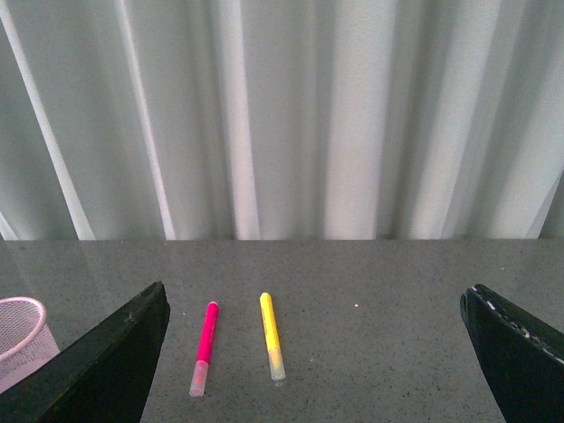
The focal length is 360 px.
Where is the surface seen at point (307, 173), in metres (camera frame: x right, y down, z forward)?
(0.044, -0.066, 0.630)

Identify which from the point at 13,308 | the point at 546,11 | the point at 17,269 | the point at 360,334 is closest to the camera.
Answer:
the point at 13,308

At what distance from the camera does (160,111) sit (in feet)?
1.774

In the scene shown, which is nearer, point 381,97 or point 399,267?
point 381,97

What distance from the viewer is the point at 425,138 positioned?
57.9cm

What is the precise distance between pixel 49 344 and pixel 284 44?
469mm

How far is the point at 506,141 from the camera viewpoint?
59.9 centimetres

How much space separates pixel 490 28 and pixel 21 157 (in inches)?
29.69

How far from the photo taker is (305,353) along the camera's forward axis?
431mm

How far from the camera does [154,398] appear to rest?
0.383m

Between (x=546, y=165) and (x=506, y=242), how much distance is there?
14.6 cm

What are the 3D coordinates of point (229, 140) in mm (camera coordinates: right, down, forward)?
(-84, -113, 579)

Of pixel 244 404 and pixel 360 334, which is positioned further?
pixel 360 334

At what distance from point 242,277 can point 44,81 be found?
0.405 metres

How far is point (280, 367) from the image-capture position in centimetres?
41.0

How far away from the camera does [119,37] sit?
519mm

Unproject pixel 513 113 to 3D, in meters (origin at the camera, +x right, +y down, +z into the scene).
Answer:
(0.373, -0.157, 0.577)

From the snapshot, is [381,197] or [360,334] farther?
[381,197]

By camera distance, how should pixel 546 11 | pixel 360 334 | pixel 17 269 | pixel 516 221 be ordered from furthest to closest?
pixel 516 221, pixel 17 269, pixel 546 11, pixel 360 334

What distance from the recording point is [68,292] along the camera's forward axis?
0.537 metres

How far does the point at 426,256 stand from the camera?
0.603m

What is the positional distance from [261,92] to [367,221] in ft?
0.935

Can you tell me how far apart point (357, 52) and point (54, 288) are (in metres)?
0.568
